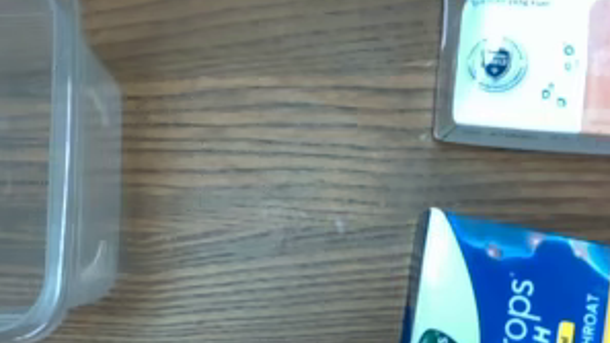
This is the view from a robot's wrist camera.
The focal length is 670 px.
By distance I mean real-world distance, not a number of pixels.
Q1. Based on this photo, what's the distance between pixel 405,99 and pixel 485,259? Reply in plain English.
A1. Pixel 405,99 and pixel 485,259 sit about 82 mm from each other.

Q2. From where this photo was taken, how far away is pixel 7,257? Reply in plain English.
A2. From the lens, pixel 7,257 is about 303 mm away.

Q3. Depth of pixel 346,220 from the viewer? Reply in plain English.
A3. In camera coordinates, pixel 346,220 has a depth of 305 mm.

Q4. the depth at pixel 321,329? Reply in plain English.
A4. The estimated depth of pixel 321,329 from the camera is 298 mm.

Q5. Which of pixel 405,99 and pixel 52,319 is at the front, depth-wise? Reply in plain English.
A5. Depth-wise, of pixel 405,99 and pixel 52,319, the nearer is pixel 52,319.

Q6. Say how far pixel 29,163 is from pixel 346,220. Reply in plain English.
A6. Between pixel 29,163 and pixel 346,220, the distance is 154 mm.

